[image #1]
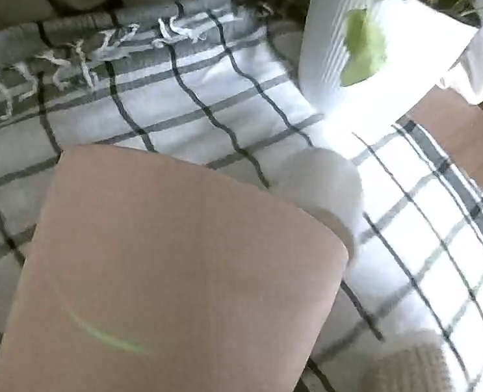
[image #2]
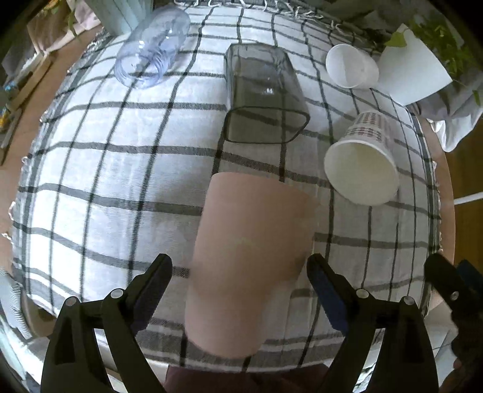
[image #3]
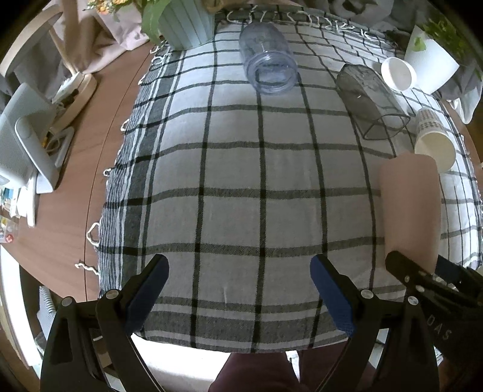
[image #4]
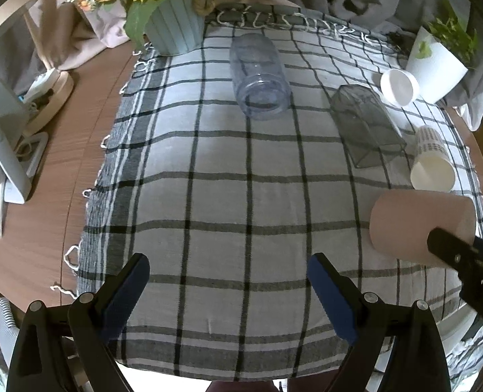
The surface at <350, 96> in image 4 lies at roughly 197 millimetres from the camera.
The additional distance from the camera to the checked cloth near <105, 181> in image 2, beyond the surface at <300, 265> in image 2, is 46 millimetres.
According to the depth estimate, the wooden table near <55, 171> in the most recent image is 223 millimetres from the camera.
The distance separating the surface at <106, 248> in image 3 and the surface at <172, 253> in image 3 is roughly 93 millimetres.
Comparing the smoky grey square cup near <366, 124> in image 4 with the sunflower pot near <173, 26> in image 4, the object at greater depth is the sunflower pot.
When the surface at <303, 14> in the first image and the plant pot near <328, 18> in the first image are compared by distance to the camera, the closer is the plant pot near <328, 18> in the first image.
